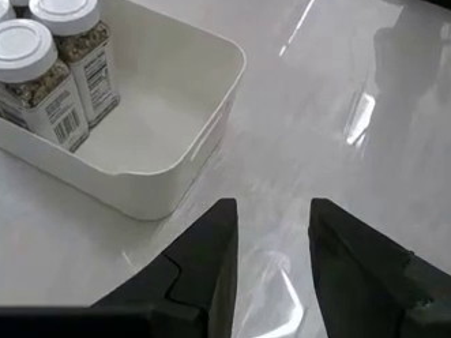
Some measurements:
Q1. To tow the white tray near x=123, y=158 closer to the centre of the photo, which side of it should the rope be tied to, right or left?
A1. Right

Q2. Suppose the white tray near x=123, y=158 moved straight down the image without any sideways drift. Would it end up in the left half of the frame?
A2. Yes

